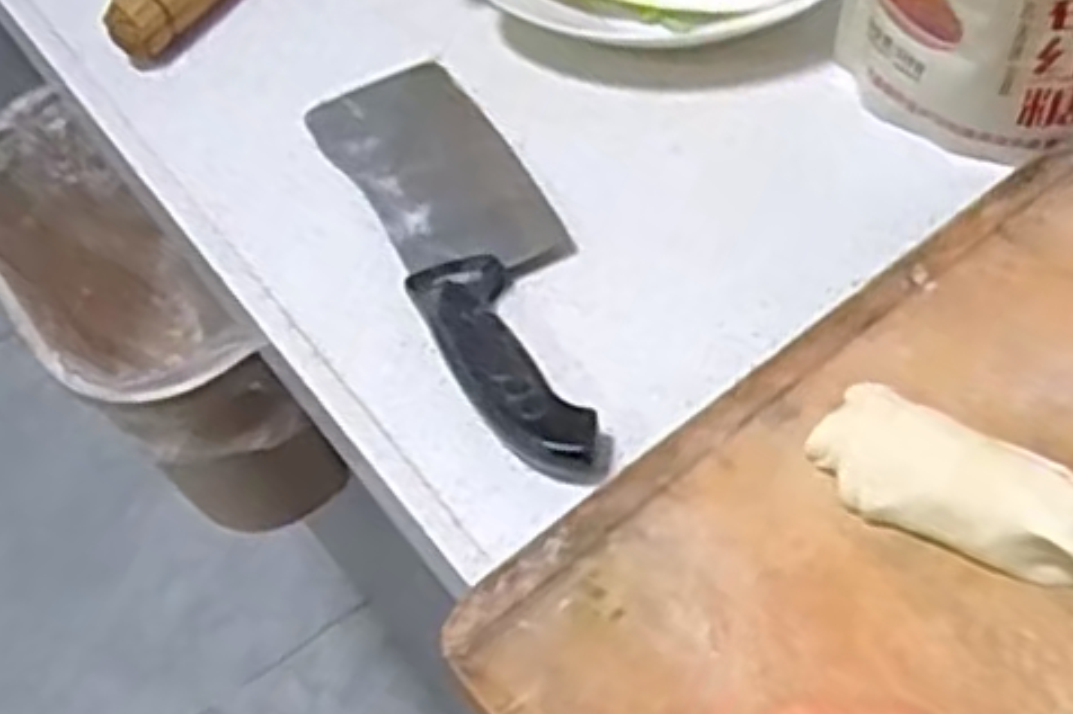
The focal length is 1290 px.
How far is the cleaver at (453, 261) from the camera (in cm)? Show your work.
Opposite edges: (365, 84), (591, 463)
Real size: about 21.4 cm
Apparent size = sqrt((591 - 365)^2 + (463 - 84)^2) = 441 px
Depth = focal length * real size / apparent size = 1290 * 21.4 / 441 = 62.6 cm
